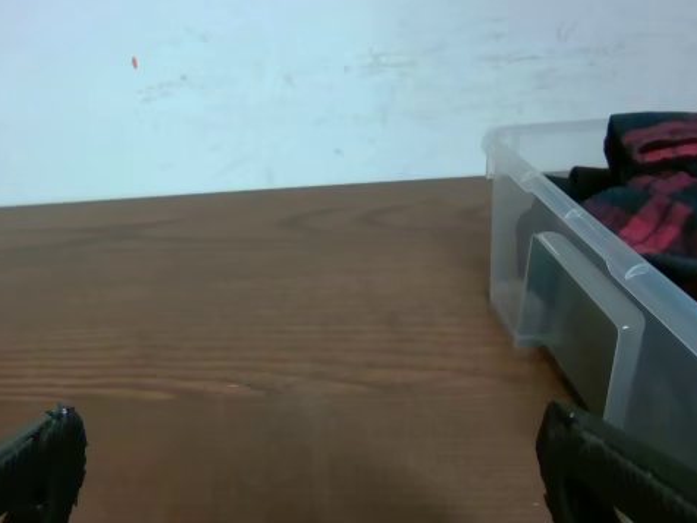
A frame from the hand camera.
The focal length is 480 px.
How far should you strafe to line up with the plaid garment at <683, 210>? Right by 18.8 centimeters.
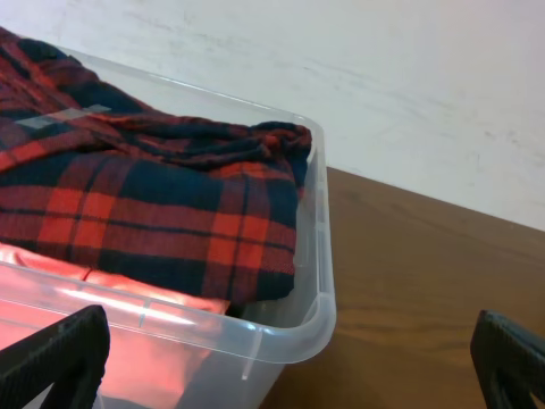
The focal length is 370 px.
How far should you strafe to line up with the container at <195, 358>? Left by 4.5 centimeters.
